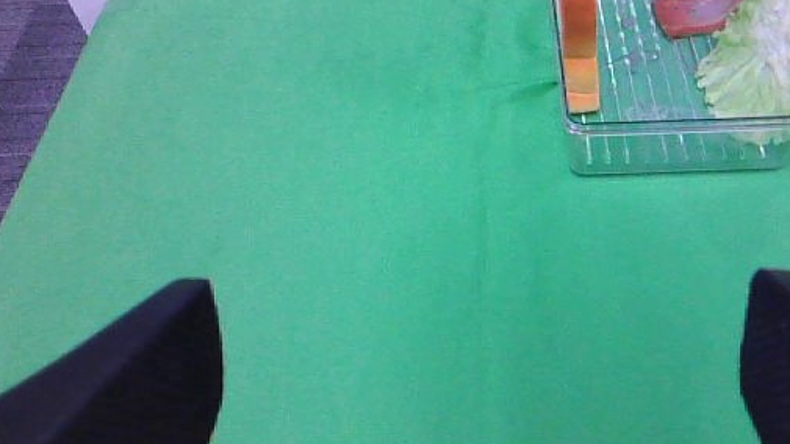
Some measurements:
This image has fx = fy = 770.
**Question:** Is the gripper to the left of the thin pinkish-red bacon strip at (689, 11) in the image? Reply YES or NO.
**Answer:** YES

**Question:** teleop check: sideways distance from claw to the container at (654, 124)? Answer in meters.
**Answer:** 0.096 right

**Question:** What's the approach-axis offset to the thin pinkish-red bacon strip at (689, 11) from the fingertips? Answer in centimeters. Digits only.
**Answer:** 41.2

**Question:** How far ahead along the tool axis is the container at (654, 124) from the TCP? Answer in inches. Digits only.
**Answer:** 10.8

